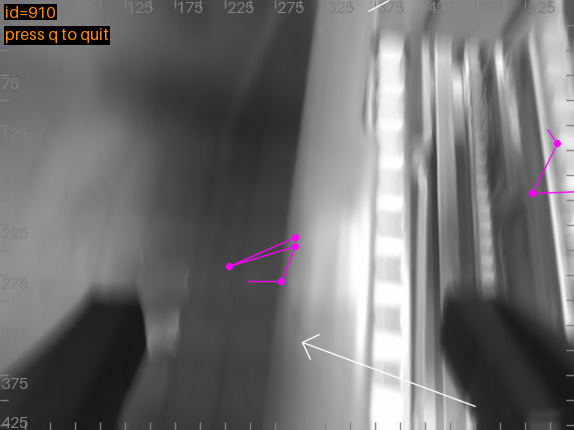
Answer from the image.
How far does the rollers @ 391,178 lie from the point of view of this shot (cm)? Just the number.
34.7

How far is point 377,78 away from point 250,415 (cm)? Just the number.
28.2

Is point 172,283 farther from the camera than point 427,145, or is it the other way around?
point 427,145

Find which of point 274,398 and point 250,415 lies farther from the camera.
point 250,415

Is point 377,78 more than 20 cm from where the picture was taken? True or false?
true

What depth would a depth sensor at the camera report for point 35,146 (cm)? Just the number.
31.1

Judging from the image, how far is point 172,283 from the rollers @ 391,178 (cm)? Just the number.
18.4

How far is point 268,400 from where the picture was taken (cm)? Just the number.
10.5

